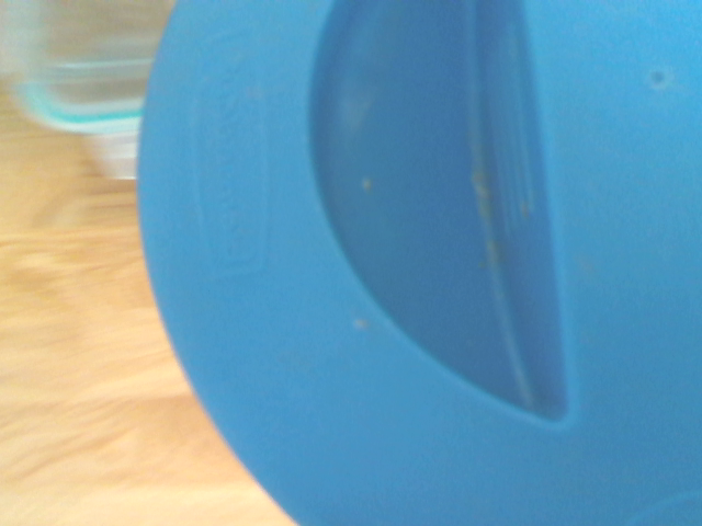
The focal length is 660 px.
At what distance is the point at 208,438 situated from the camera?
0.37m

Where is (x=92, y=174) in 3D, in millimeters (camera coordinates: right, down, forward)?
(-151, -48, 389)

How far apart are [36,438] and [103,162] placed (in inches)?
6.27

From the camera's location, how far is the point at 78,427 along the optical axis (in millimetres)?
369

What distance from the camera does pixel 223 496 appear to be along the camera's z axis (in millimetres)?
363

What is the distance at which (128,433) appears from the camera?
36.8 cm

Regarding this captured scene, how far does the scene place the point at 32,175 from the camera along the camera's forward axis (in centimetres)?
39.0

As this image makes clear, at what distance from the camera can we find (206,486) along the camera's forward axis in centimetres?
36.4

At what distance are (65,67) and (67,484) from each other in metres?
0.24

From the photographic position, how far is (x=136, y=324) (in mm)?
377

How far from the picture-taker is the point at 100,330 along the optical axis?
0.38 metres

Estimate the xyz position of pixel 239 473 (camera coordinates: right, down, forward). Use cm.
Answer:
(-6.1, 11.8, 36.4)

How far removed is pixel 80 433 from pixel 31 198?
0.14m

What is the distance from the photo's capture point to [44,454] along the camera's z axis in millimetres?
368

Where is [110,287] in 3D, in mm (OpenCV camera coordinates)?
(-137, 18, 380)

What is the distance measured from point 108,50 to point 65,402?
207 mm

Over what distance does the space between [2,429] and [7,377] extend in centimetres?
2.8

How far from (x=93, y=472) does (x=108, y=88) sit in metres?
0.22
